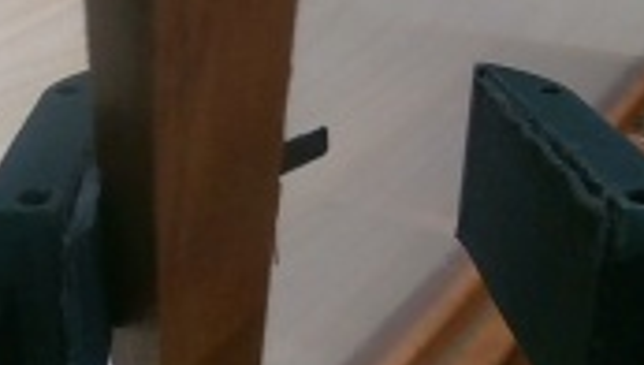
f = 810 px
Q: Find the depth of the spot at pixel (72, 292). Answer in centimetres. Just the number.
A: 7.0
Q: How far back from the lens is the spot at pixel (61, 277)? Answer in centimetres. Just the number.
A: 6.9
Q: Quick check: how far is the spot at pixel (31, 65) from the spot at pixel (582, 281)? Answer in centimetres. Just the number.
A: 23.8
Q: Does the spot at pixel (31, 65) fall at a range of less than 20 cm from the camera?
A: no
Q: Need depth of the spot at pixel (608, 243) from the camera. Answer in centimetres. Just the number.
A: 7.1
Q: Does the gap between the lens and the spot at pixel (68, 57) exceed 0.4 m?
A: no
